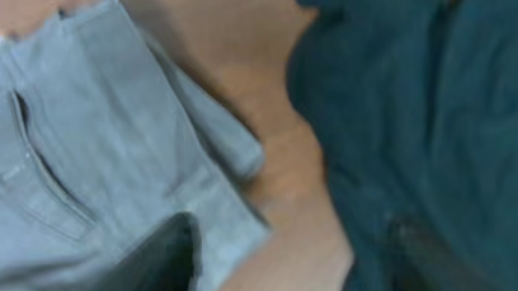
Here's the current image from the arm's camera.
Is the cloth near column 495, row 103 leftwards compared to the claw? no
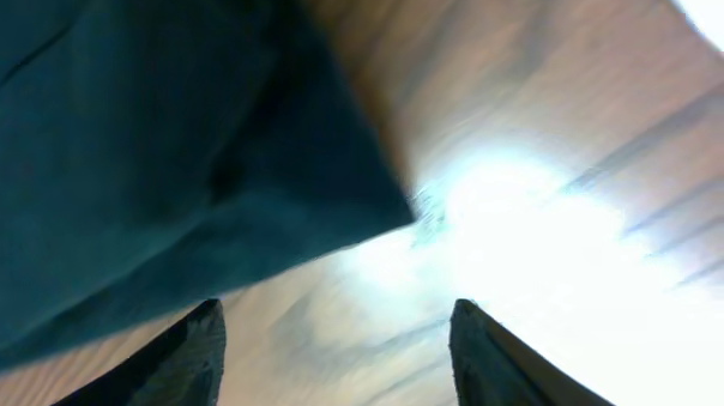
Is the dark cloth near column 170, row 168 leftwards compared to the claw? yes
